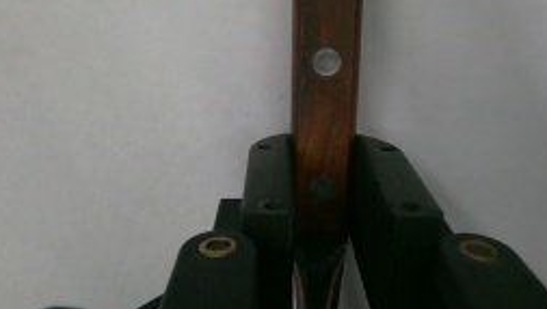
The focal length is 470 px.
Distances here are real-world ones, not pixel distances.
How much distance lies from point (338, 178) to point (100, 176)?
0.197 ft

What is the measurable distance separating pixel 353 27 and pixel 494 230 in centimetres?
6.2

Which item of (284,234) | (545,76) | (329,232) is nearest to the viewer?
(284,234)

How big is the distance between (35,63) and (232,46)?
50 millimetres

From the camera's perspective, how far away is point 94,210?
0.378ft

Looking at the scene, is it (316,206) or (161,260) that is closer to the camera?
(316,206)

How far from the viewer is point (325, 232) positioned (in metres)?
0.09

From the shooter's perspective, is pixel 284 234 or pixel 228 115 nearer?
pixel 284 234

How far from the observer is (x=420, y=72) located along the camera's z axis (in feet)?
0.37

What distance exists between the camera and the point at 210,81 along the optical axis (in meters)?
0.12

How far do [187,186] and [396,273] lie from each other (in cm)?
5.9

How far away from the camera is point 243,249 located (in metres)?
0.07

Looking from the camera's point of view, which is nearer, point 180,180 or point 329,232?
point 329,232

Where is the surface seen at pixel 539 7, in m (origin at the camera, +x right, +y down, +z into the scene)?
(0.065, -0.036, 0.113)

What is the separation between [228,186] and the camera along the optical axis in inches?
4.50

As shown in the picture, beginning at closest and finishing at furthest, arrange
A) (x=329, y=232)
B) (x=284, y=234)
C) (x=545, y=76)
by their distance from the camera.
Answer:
1. (x=284, y=234)
2. (x=329, y=232)
3. (x=545, y=76)

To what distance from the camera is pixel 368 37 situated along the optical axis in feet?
0.38

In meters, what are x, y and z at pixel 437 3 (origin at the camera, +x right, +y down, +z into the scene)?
(0.040, -0.037, 0.114)

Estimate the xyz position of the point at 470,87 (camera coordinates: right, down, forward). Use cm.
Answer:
(4.8, -1.6, 11.3)

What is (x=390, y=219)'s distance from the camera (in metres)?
0.07

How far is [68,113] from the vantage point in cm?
11.6

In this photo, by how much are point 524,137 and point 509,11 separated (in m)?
0.03

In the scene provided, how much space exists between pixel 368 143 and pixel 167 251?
0.184ft
